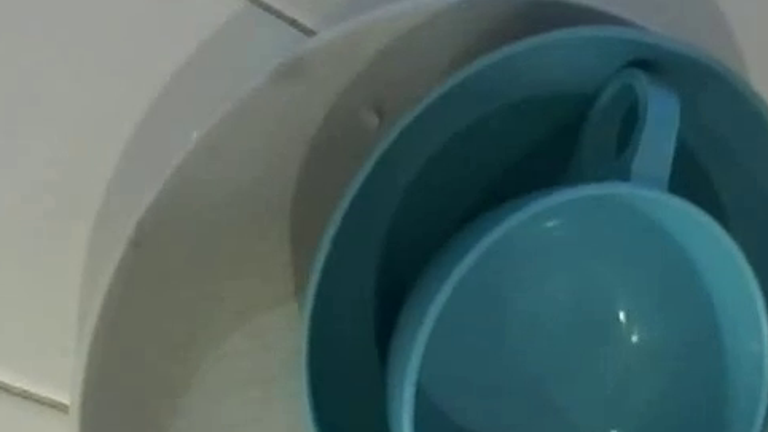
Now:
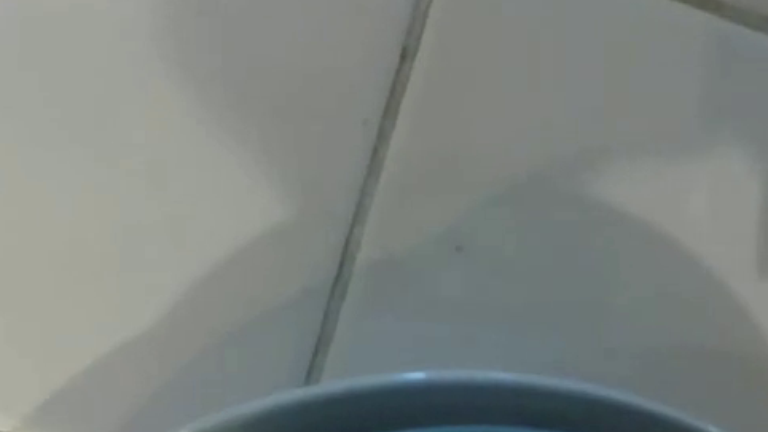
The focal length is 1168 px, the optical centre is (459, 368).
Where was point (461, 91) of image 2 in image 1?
out of view
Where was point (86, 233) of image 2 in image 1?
out of view
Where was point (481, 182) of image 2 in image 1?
out of view
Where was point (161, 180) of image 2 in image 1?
out of view
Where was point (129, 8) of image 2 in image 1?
out of view
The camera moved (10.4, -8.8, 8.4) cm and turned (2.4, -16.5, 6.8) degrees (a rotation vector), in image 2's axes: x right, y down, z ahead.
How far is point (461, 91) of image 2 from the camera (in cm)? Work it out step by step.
In image 1: out of view, so can't triangulate
Estimated depth: about 21.2 cm
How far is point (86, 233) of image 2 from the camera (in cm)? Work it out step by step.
In image 1: out of view, so can't triangulate
Estimated depth: about 20.4 cm
